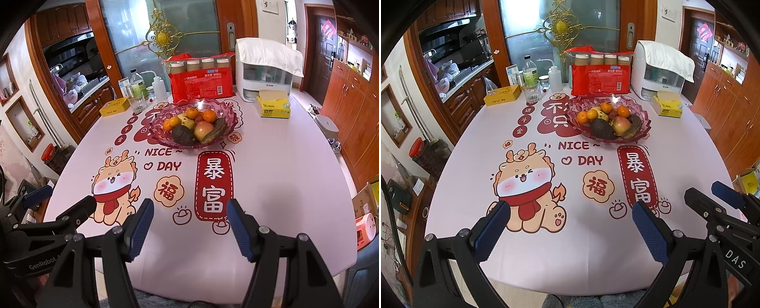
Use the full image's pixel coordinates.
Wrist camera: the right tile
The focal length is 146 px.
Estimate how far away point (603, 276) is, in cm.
22.6
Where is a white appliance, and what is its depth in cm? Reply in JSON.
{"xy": [658, 75], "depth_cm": 48.5}
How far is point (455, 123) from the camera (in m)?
1.107
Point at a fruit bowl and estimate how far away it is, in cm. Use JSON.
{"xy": [644, 116], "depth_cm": 42.5}
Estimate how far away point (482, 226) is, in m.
0.073
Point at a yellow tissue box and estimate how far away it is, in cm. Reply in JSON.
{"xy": [668, 104], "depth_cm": 49.4}
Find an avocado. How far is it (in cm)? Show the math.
Location: (602, 129)
Endpoints: (589, 125), (614, 132)
Size in pixels = √((614 − 589)² + (132 − 125)²) = 26 px
Physical size ≈ 7.4 cm
Distance = focal length × physical size ÷ size in pixels = 146 × 7.4 ÷ 26 = 41.6 cm
